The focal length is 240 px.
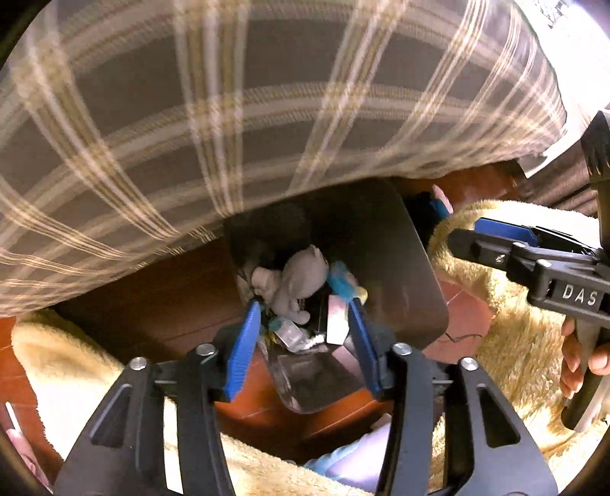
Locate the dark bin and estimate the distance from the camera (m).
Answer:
(412, 267), 0.263 m

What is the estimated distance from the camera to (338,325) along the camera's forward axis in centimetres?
34.6

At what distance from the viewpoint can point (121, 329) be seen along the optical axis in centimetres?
31.7

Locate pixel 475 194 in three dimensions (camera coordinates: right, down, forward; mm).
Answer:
(521, -160, 572)

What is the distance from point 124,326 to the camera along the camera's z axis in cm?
32.0

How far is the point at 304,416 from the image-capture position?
379 millimetres

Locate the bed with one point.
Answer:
(267, 115)

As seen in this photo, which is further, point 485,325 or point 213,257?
point 485,325

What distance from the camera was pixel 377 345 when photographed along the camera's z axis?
0.079 metres

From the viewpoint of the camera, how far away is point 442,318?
8.78 inches

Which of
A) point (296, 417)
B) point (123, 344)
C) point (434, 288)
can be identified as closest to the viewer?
point (434, 288)

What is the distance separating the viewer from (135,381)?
5.2 centimetres

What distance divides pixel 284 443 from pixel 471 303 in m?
0.600

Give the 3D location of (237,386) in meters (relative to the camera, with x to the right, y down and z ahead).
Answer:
(-0.025, 0.051, 0.072)

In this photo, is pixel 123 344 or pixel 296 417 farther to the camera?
pixel 296 417

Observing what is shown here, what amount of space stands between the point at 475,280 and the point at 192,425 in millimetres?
372

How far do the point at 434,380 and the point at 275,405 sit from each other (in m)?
0.424

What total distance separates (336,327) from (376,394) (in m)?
0.295

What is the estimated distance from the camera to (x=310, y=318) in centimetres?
35.9
